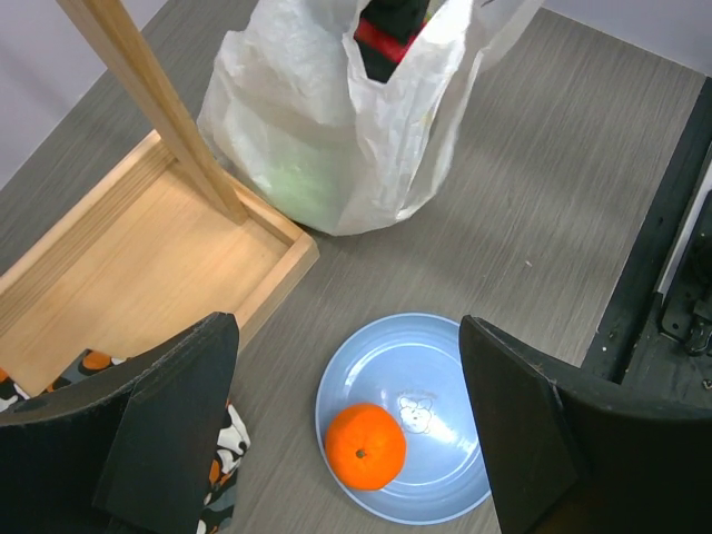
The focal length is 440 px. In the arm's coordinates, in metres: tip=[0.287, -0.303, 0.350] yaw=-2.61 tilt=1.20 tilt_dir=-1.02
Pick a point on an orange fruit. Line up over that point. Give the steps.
Orange fruit: at (364, 439)
Spot straight below the gripper: (364, 385)
Offset right in the picture ≈ 0.001 m
Offset up in the picture ≈ -0.051 m
Picture right, in the arm's axes = (cos(yaw), sin(yaw)) = (cos(-2.61), sin(-2.61)) = (-0.862, -0.507)
Picture up, in the arm's axes = (-sin(yaw), cos(yaw)) = (0.507, -0.862)
Move = offset right · picture right + offset up · picture up = 0.001 · (-0.862, -0.507) + (-0.051) · (0.507, -0.862) = (-0.027, 0.043) m
Target = tip + move = (0.287, -0.303) + (-0.027, 0.043) = (0.260, -0.260) m
Distance to move = √((-0.027)² + 0.043²) = 0.051 m
Already lined up (within 0.02 m)? 0.051 ≥ 0.02, so no
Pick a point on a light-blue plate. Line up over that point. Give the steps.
Light-blue plate: at (398, 364)
Spot straight below the gripper: (364, 385)
Offset right in the picture ≈ 0.037 m
Offset up in the picture ≈ 0.022 m
Picture right, in the arm's axes = (cos(yaw), sin(yaw)) = (cos(-2.61), sin(-2.61)) = (-0.862, -0.507)
Picture up, in the arm's axes = (-sin(yaw), cos(yaw)) = (0.507, -0.862)
Move = offset right · picture right + offset up · picture up = 0.037 · (-0.862, -0.507) + 0.022 · (0.507, -0.862) = (-0.021, -0.038) m
Target = tip + move = (0.287, -0.303) + (-0.021, -0.038) = (0.266, -0.341) m
Distance to move = √((-0.021)² + (-0.038)²) = 0.043 m
Already lined up (within 0.02 m)? 0.043 ≥ 0.02, so no
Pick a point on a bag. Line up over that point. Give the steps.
Bag: at (300, 108)
Spot straight below the gripper: (364, 385)
Offset right in the picture ≈ -0.046 m
Offset up in the picture ≈ 0.204 m
Picture right, in the arm's axes = (cos(yaw), sin(yaw)) = (cos(-2.61), sin(-2.61)) = (-0.862, -0.507)
Picture up, in the arm's axes = (-sin(yaw), cos(yaw)) = (0.507, -0.862)
Move = offset right · picture right + offset up · picture up = -0.046 · (-0.862, -0.507) + 0.204 · (0.507, -0.862) = (0.143, -0.153) m
Target = tip + move = (0.287, -0.303) + (0.143, -0.153) = (0.430, -0.456) m
Distance to move = √(0.143² + (-0.153)²) = 0.209 m
Already lined up (within 0.02 m)? 0.209 ≥ 0.02, so no
